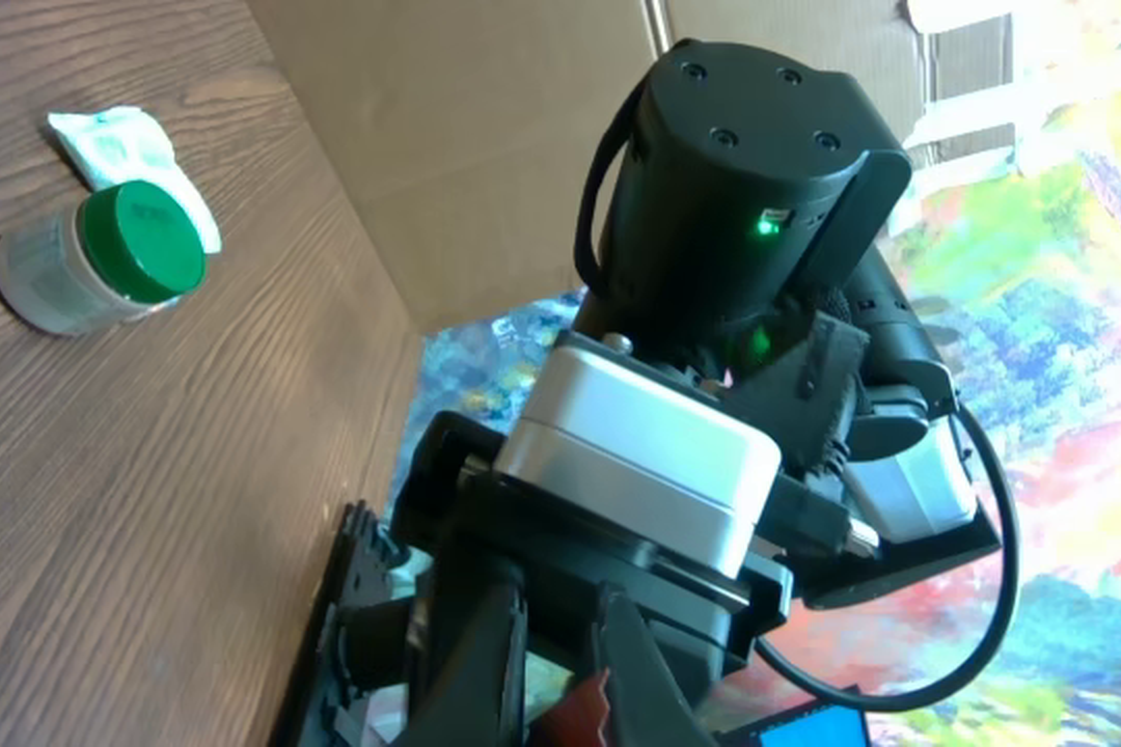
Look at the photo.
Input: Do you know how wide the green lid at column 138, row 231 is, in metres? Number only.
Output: 0.062
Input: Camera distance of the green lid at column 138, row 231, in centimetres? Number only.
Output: 35.3
